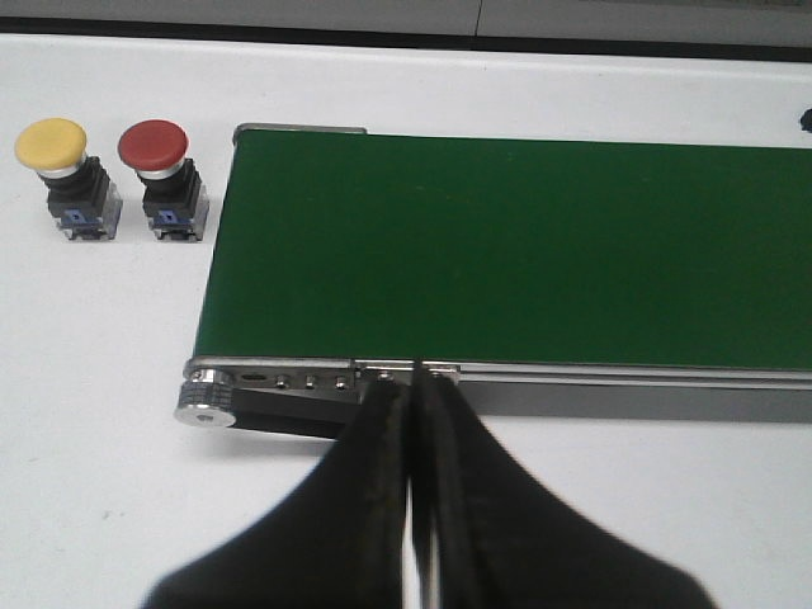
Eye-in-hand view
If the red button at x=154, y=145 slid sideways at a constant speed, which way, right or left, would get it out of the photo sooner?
left

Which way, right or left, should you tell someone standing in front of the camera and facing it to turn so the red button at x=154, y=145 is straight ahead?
right

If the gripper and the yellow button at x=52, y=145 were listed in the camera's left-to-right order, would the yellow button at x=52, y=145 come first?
yes

